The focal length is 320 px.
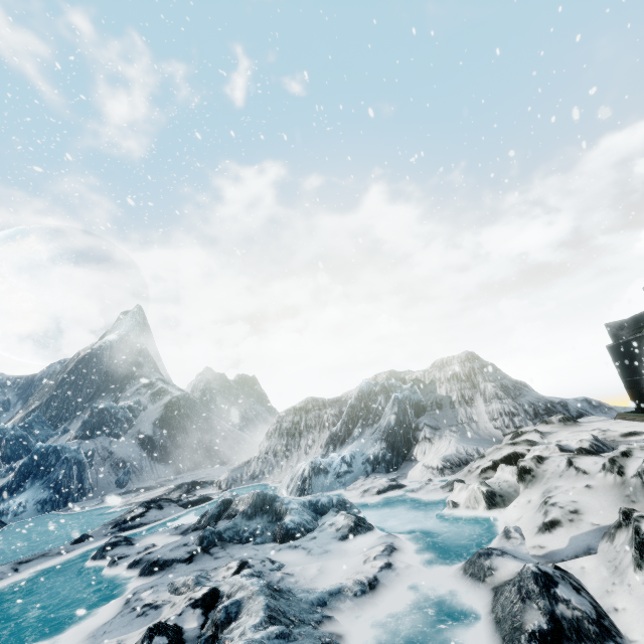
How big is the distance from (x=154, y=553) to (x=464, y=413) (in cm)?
1533

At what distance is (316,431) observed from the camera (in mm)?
23750

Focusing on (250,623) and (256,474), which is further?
(256,474)

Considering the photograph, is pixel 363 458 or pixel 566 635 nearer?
pixel 566 635

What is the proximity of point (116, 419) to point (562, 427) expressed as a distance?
45077mm

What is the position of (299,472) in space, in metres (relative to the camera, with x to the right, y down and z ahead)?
(-1.11, 7.35, 15.73)

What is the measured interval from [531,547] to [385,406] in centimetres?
1432

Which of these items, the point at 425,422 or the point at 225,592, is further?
the point at 425,422

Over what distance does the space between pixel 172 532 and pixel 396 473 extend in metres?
9.52

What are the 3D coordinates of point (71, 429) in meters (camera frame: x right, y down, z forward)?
(-35.12, 15.05, 45.22)

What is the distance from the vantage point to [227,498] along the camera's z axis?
11.1 metres

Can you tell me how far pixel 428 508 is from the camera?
9.95m

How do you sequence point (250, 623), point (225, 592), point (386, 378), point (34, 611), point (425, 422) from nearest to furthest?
point (250, 623)
point (225, 592)
point (34, 611)
point (425, 422)
point (386, 378)

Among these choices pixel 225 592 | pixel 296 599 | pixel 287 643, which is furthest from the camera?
pixel 225 592

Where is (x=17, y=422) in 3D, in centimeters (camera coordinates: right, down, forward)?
(-4408, 1450, 4662)

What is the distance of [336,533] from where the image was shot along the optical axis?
325 inches

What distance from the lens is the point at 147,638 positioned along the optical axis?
4344 mm

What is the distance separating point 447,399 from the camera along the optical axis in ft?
62.8

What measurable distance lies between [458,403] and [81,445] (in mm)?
40186

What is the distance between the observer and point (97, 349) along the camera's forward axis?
5900 centimetres

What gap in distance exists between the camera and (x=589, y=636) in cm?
348

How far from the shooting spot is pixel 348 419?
20.4 m

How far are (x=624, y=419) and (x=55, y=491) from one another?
40.4m
